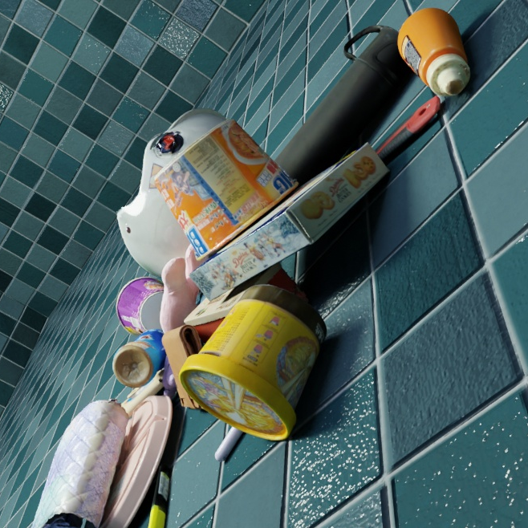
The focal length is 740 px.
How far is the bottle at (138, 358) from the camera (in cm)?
114.5
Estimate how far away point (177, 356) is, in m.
0.932
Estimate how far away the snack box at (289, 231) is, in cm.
82.9
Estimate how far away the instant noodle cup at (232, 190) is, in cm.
87.5
